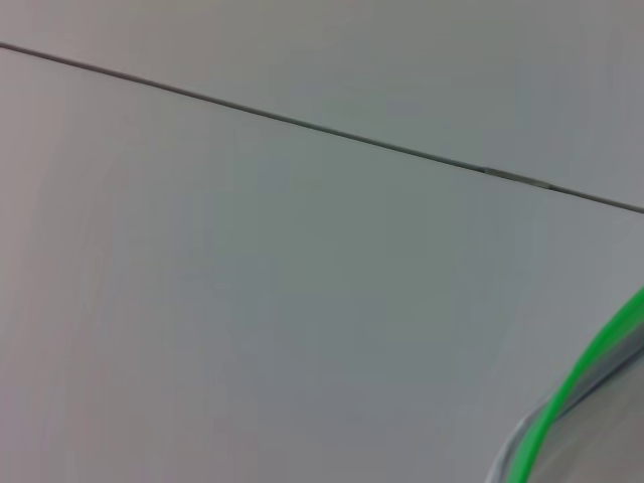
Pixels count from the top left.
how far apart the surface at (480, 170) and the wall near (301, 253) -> 133 millimetres
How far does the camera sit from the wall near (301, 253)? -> 409 millimetres
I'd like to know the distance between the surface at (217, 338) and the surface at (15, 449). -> 143 millimetres
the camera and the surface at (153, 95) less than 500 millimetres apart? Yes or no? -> Yes
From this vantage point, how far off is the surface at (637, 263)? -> 403 millimetres
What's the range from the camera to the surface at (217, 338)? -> 400 millimetres
